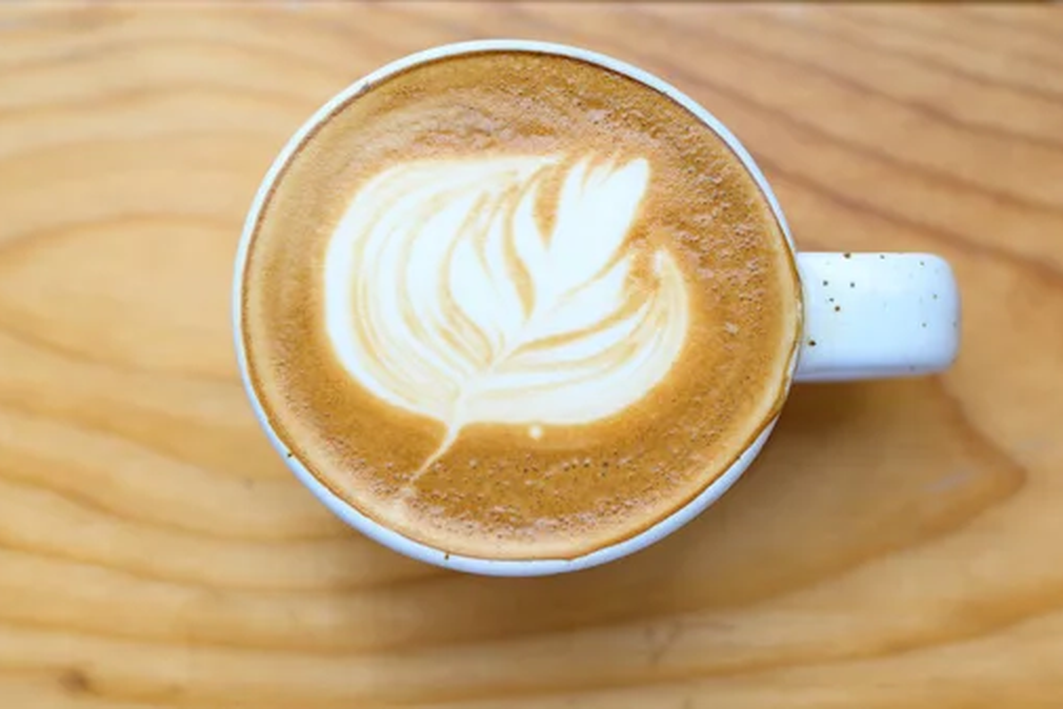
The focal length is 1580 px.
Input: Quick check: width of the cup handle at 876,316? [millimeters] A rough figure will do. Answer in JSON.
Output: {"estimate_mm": 21}
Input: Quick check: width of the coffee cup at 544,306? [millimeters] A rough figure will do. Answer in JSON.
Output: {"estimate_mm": 119}
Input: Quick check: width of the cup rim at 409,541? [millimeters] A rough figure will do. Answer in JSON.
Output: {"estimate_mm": 90}
